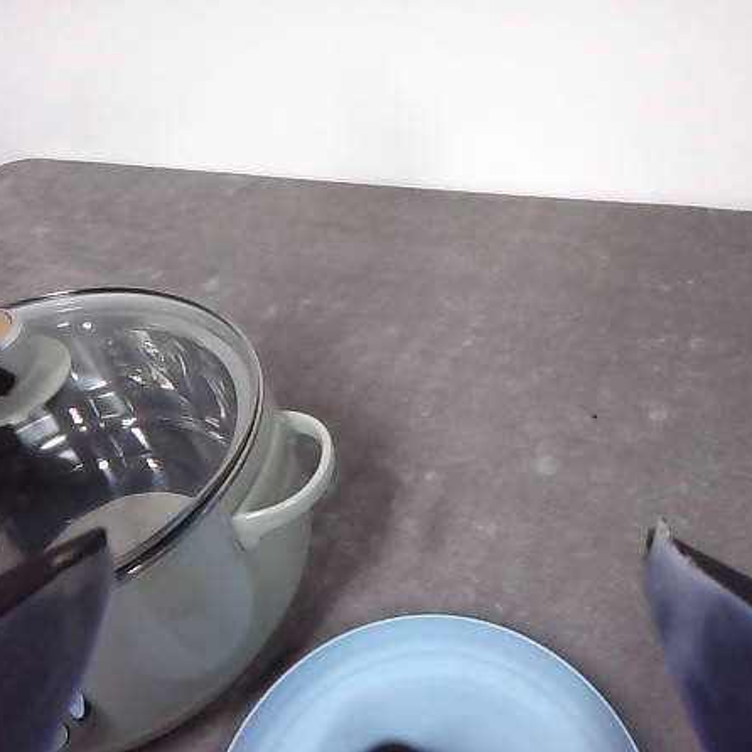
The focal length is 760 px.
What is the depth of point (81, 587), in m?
0.11
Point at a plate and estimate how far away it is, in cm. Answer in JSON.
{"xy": [456, 687], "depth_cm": 39.4}
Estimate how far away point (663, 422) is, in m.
0.52
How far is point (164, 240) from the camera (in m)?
0.78
